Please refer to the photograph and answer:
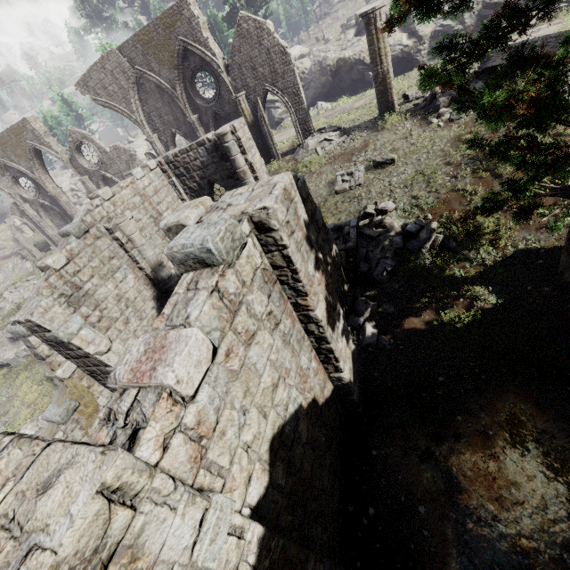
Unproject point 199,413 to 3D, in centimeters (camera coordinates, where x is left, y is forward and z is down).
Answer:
(80, 269, 122)

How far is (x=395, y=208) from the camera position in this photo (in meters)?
11.4

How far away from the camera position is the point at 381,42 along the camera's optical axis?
46.6ft

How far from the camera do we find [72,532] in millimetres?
1326

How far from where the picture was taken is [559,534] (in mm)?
4688

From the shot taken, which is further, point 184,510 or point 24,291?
point 24,291

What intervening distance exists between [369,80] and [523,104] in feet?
93.1

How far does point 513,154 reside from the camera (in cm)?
533

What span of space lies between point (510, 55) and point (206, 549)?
6.06 meters

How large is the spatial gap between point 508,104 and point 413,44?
28.1 metres

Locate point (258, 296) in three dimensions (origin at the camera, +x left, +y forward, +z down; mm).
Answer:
(366, 3975, 155)

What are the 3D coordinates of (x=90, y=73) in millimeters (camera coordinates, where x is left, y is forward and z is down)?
(13133, 19234, -14276)

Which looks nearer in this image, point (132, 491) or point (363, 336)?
point (132, 491)

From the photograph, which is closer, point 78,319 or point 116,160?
point 78,319

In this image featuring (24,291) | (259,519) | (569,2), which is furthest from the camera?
(24,291)

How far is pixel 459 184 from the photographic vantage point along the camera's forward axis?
10.4 meters

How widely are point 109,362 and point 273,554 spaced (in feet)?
29.2

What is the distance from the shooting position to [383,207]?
1105cm

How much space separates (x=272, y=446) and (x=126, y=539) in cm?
250

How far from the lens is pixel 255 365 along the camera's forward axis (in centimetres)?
367

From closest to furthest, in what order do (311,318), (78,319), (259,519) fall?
(259,519), (311,318), (78,319)

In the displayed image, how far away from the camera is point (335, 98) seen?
28.1 m

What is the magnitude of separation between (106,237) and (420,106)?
16.8 metres
